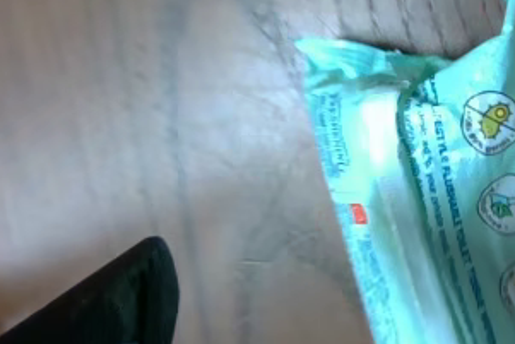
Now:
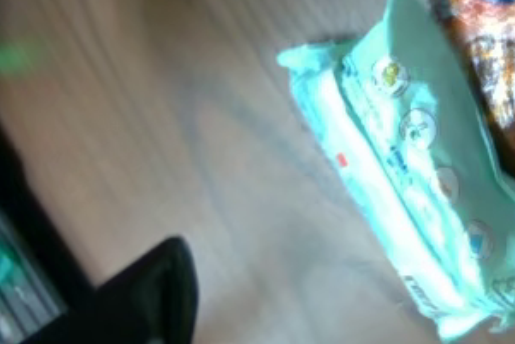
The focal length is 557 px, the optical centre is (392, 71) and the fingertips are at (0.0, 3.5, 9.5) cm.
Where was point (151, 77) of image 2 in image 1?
out of view
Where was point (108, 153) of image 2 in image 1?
[37, 6]
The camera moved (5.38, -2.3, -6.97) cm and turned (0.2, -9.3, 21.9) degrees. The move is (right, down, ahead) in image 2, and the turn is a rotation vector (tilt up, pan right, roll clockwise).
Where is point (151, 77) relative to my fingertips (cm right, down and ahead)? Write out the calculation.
Same point in image 1: out of view, so can't triangulate
Depth ≈ 27.6 cm
Right of the camera = (x - centre x) · depth / focal length = (151 - 392) · 27.6 / 557 = -11.9 cm
Down from the camera = (y - centre y) · depth / focal length = (77 - 71) · 27.6 / 557 = 0.3 cm
From the fingertips = (right, down, depth) - fingertips = (-11.9, 0.3, 27.6) - (0.0, 3.5, 9.5) = (-11.9, -3.2, 18.1) cm
Between the fingers? no
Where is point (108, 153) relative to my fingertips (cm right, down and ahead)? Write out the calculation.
Same point in image 1: (37, 6)
Lens distortion: small
With the camera's turn undone = (37, 6) rotated by (-0.2, 9.3, -21.9) degrees = (153, 123)
Disparity in x = 153 - 108 = 45 px
Pixels from centre = 153 - 392 = -239 px
Depth = (focal length · move right - pixels from centre · move ahead) / disparity = (557 · 5.38 - (-239) · (-6.97)) / 45 = (2996.66 - 1665.83) / 45 = 1330.83 / 45 = 29.6 cm
Right of the camera = (x - centre x) · depth / focal length = (108 - 392) · 29.6 / 557 = -15.1 cm
Down from the camera = (y - centre y) · depth / focal length = (153 - 71) · 29.6 / 557 = 4.4 cm
From the fingertips = (right, down, depth) - fingertips = (-15.1, 4.4, 29.6) - (0.0, 3.5, 9.5) = (-15.1, 0.9, 20.1) cm
Between the fingers? no
